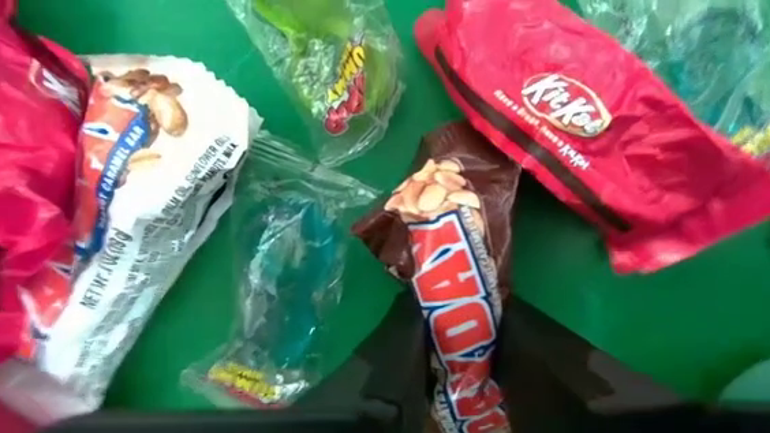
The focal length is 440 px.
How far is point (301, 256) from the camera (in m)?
0.113
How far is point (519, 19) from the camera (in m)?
0.091
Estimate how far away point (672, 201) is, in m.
0.092
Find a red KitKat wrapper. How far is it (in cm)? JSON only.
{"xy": [568, 103], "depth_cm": 8.9}
